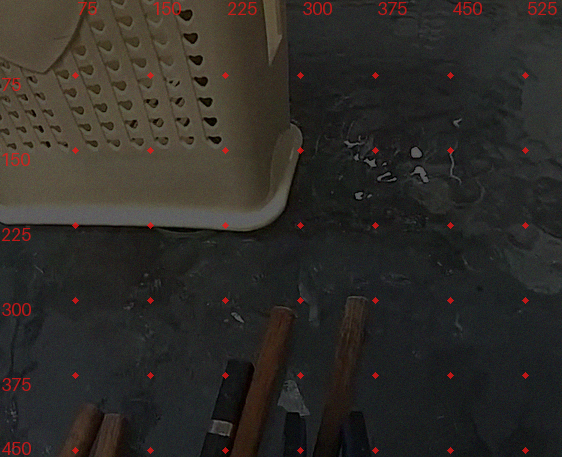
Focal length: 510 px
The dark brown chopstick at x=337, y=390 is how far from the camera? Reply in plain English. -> Close to 13 cm.
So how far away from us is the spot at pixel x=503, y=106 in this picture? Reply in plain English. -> Looks like 22 cm.
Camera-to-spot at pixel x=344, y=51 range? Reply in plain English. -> 27 cm or so.
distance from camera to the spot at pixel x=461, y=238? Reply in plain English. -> About 17 cm.
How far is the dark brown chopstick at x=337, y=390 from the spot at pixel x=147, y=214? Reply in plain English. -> Close to 10 cm.
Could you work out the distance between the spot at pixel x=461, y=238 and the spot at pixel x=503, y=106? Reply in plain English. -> roughly 10 cm
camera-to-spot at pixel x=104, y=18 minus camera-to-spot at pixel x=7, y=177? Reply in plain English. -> About -6 cm.
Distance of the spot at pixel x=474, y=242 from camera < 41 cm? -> Yes.
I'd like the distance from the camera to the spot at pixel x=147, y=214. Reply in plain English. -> The spot at pixel x=147, y=214 sits about 19 cm away.
